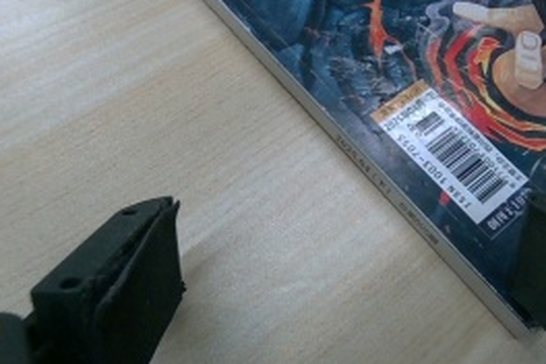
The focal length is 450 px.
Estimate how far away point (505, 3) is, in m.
0.14
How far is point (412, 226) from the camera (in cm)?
11.5
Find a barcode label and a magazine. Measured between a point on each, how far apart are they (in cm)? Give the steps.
Barcode label: at (435, 135), depth ≈ 11.6 cm
Magazine: at (507, 69), depth ≈ 12.7 cm
Difference across the image ≈ 3.1 cm
Depth difference = 12.7 - 11.6 = 1.1 cm
Distance = √(difference across the image² + depth difference²) = √(3.1² + 1.1²) = 3.3 cm
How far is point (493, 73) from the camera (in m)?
0.13
